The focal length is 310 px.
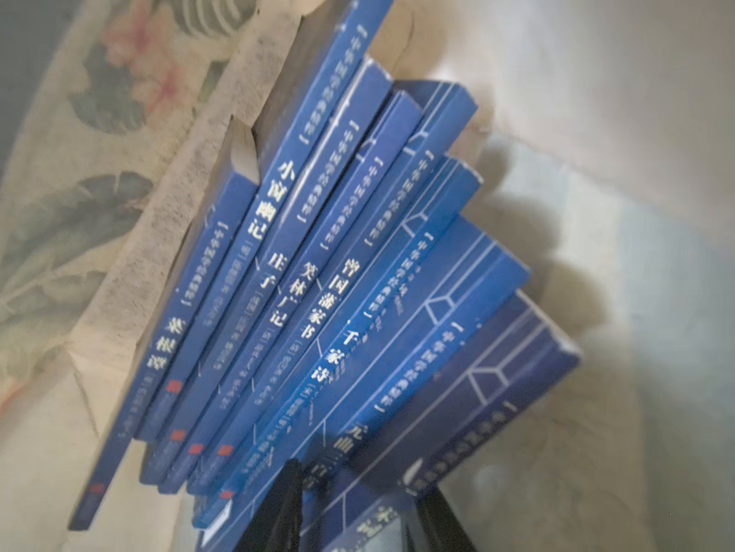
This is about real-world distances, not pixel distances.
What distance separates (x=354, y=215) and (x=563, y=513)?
0.100 m

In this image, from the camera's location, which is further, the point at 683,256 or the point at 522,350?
the point at 683,256

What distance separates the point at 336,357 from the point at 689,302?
93mm

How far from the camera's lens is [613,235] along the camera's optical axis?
95mm

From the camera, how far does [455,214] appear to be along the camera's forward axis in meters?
0.080

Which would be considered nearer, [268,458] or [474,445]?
[474,445]

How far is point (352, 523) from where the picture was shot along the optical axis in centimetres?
7.3

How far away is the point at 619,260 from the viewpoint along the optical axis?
93 mm

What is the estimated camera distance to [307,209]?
8.8 cm

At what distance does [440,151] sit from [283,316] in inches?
2.58

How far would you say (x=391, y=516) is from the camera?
0.235 ft

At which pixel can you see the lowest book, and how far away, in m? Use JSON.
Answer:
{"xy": [472, 406], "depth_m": 0.064}

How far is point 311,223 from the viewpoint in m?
0.090

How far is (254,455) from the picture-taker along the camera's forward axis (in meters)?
0.102

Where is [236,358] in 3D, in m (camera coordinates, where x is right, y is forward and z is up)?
(-0.046, 0.104, -0.027)

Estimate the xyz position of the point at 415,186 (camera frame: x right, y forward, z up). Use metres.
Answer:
(0.013, 0.085, 0.022)

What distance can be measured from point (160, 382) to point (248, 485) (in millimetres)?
46
